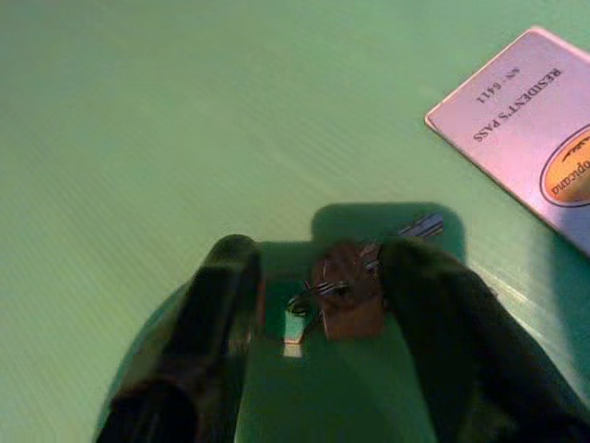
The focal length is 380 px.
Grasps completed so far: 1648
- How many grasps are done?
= 1648 grasps have been completed so far.
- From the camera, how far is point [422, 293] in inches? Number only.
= 3.2
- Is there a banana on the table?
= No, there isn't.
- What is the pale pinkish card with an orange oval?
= A resident's pass
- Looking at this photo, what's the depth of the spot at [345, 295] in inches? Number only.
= 4.2
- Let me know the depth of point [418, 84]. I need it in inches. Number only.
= 5.2
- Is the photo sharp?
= No, it is somewhat blurry, especially around the dark gripper fingers.
